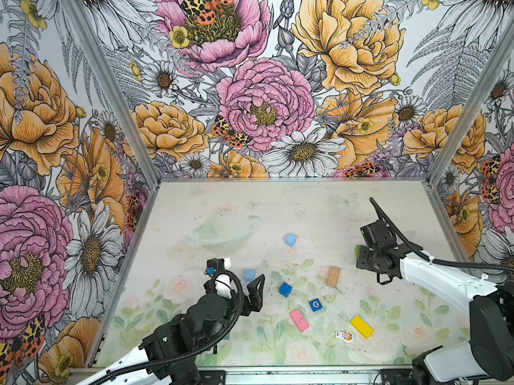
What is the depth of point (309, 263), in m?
0.987
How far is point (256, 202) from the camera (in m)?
1.160
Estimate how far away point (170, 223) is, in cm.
109.5
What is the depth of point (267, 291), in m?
0.922
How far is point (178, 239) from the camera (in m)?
1.048
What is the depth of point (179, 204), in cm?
115.5
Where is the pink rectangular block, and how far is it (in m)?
(297, 316), 0.864 m
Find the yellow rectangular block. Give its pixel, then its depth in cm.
(357, 319), 85.8 cm
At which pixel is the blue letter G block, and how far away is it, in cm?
(315, 304), 88.3 cm
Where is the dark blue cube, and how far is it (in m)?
(284, 289), 0.913 m
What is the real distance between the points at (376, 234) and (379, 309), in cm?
30.5
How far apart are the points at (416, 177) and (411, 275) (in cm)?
79.3
